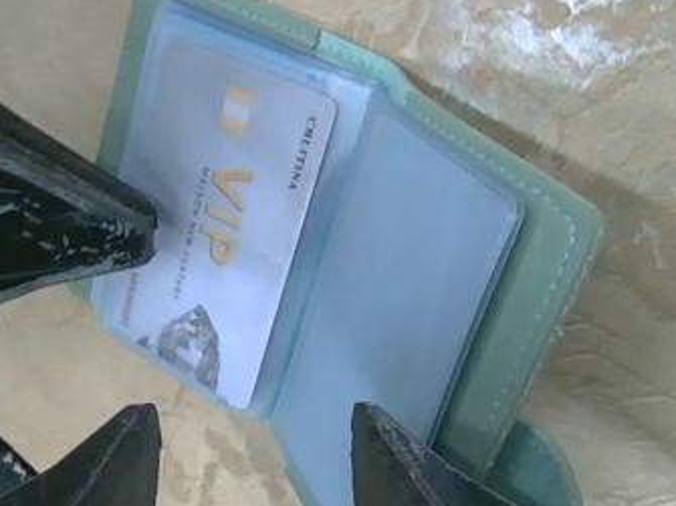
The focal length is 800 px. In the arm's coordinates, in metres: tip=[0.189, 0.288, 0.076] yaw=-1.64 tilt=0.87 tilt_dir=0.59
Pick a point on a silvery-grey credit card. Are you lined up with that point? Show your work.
Silvery-grey credit card: pixel (227, 144)
Where the gripper would land if lowered straight down: (353, 373)
Offset right in the picture ≈ -0.042 m
Offset up in the picture ≈ 0.050 m
Picture right, in the arm's axes = (cos(yaw), sin(yaw)) = (cos(-1.64), sin(-1.64)) = (-0.069, -0.998)
Picture up, in the arm's axes = (-sin(yaw), cos(yaw)) = (0.998, -0.069)
Move = offset right · picture right + offset up · picture up = -0.042 · (-0.069, -0.998) + 0.050 · (0.998, -0.069) = (0.053, 0.038) m
Goal = tip + move = (0.189, 0.288) + (0.053, 0.038) = (0.242, 0.326) m
Length of the move = √(0.053² + 0.038²) = 0.065 m
Lined up (within 0.02 m)? 0.065 ≥ 0.02, so no
